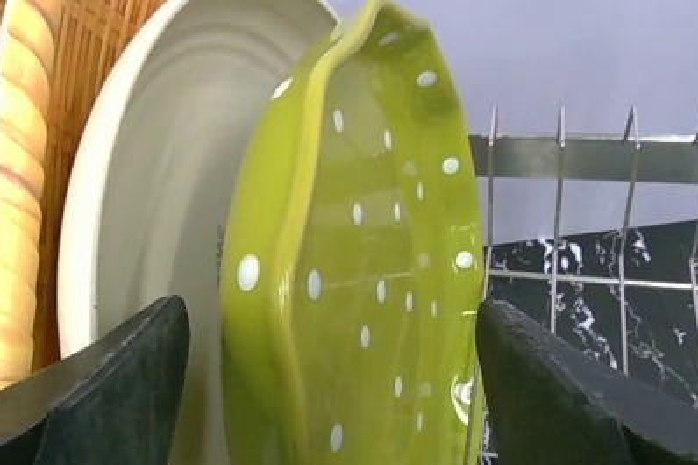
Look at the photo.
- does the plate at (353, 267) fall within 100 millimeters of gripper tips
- Yes
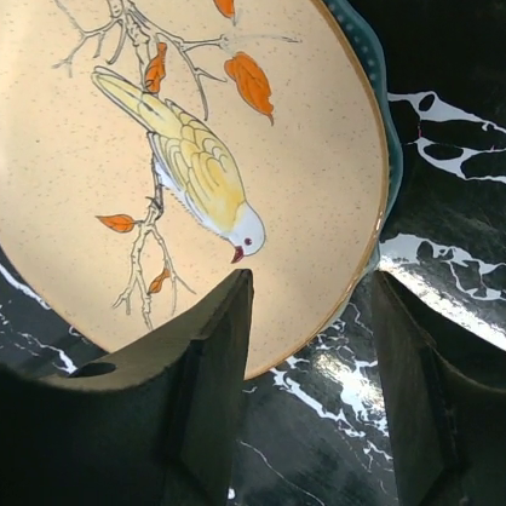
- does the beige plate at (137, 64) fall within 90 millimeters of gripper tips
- No
